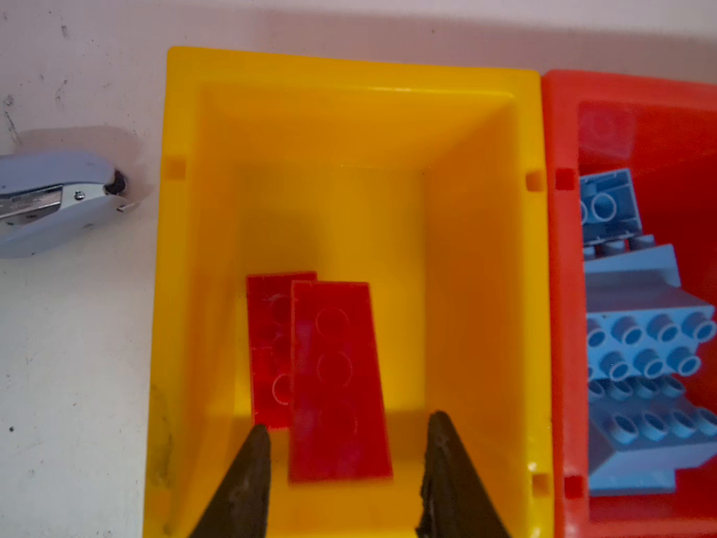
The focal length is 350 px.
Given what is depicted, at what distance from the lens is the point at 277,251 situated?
0.176 meters

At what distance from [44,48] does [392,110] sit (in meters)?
0.182

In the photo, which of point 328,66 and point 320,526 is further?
point 320,526

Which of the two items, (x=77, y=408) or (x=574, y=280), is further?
(x=77, y=408)

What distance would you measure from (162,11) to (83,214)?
10.9cm

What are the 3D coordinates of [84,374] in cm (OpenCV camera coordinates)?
(-13.4, 4.8, 16.0)

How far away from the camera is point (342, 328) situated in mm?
135

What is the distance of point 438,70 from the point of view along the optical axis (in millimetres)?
112

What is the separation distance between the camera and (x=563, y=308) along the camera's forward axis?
11.9cm

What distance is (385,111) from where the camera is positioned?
0.121 m

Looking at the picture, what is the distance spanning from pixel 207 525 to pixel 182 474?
48 mm

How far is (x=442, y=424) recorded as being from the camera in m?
0.089

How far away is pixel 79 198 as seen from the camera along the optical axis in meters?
0.142

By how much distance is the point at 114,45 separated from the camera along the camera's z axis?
16.2 centimetres

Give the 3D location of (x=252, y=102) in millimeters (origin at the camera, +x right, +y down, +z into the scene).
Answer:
(-35, -52, 110)

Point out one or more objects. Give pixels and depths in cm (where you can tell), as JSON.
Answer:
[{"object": "red bin", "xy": [683, 93], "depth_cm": 12.9}, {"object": "red brick", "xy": [337, 375]}, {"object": "small blue stapler", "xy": [49, 201], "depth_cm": 13.8}]

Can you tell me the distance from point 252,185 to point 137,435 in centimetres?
12.9

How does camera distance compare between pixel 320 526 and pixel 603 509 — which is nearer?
pixel 320 526
